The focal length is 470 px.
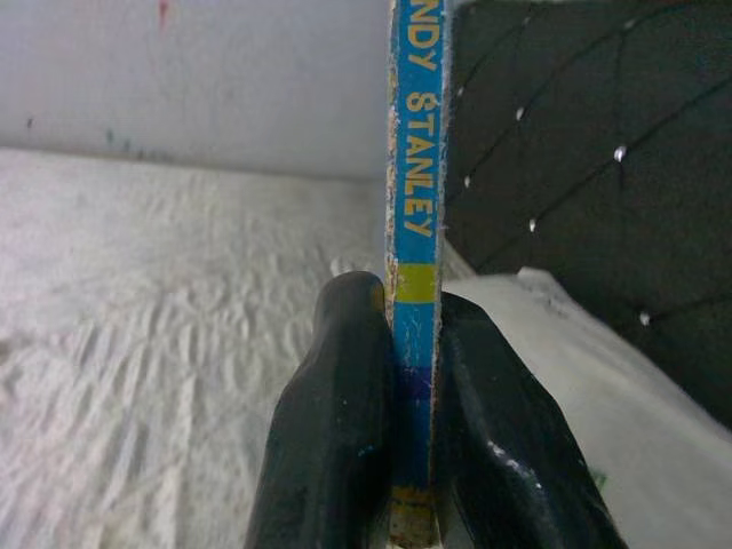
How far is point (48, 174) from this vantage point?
1062mm

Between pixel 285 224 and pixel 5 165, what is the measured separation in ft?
2.159

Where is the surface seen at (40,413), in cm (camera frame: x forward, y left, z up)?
(51.7, 37.0, -15.4)

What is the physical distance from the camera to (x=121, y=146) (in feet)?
4.047

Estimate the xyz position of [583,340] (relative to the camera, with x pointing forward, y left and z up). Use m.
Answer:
(0.543, -0.248, -0.076)

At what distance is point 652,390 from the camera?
0.476 metres

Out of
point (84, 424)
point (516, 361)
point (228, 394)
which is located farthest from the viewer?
point (228, 394)

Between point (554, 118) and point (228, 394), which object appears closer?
point (228, 394)

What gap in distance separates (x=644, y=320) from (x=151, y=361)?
0.659m

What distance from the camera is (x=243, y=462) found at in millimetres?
512

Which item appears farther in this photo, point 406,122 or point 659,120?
point 659,120

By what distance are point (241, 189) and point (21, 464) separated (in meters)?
0.845

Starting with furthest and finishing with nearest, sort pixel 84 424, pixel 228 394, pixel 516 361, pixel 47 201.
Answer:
pixel 47 201 → pixel 228 394 → pixel 84 424 → pixel 516 361

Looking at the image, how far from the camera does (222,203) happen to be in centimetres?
110.1

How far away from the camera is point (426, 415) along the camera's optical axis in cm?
7.1

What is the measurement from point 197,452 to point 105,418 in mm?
116

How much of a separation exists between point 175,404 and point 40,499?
0.511 feet

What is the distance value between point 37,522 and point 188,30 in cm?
111.3

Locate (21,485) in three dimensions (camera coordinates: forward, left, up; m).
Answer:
(0.446, 0.336, -0.201)

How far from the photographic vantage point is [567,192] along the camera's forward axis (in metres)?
0.756

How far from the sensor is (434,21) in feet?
0.238

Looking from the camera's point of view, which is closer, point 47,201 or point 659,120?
point 659,120

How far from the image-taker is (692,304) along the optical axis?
22.01 inches
